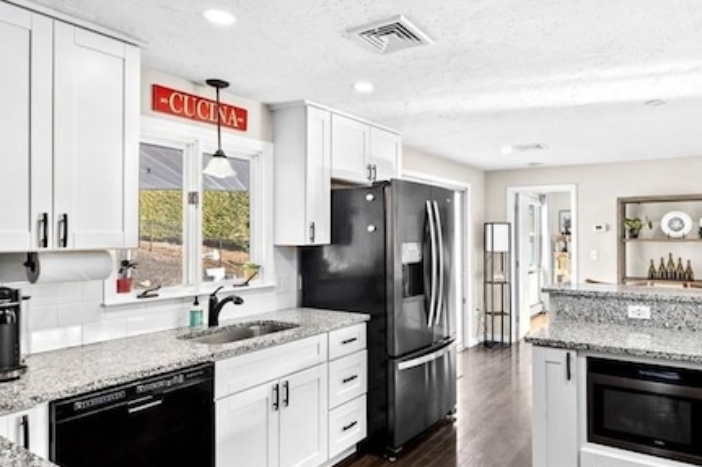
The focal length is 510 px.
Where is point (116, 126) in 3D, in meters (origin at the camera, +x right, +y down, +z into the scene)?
(-1.07, -0.50, 2.48)

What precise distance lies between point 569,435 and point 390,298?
4.43 ft

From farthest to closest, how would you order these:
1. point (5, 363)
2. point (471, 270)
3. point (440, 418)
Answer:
point (471, 270)
point (440, 418)
point (5, 363)

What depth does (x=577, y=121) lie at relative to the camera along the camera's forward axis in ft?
12.6

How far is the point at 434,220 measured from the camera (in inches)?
144

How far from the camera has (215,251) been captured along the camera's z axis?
3393 mm

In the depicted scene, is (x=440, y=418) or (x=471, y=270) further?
(x=471, y=270)

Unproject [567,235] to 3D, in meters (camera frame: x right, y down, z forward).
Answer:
(4.01, 0.03, 8.97)

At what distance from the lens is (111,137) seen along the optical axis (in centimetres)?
247

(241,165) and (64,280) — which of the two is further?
(241,165)

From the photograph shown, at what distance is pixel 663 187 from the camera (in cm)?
557

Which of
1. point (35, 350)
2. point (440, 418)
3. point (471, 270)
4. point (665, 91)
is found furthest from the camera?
point (471, 270)

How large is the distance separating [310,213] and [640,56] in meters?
2.19

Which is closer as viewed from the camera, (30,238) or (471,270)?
(30,238)

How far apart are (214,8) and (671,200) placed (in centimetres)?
536

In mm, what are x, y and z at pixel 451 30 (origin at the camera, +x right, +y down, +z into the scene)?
(463, -925, 2258)

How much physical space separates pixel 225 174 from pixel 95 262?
0.81 meters

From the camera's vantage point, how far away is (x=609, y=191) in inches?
233

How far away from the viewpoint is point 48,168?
2.25 metres

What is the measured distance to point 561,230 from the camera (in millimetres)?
9087

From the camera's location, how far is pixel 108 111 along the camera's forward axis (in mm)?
2453

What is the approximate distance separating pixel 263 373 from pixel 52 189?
1.25m

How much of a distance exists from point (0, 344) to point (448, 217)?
111 inches
